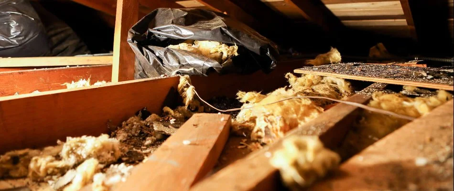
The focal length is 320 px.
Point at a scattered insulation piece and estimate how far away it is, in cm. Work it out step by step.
Location: (288, 109)
Opposite edges: (232, 128), (348, 82)
Apparent span = sqrt((348 - 232)**2 + (128 - 82)**2) = 125 px
Real span ~ 45.6 cm
Depth = focal length * real span / apparent span = 320 * 45.6 / 125 = 116.7 cm
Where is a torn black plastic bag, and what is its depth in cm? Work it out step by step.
Location: (196, 29)
Opposite edges: (127, 39), (276, 49)
Apparent span = sqrt((276 - 127)**2 + (49 - 39)**2) = 149 px
Real span ~ 73.9 cm
Depth = focal length * real span / apparent span = 320 * 73.9 / 149 = 158.7 cm
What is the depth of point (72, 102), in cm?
108.2
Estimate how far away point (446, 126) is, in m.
0.798
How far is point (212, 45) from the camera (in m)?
1.579
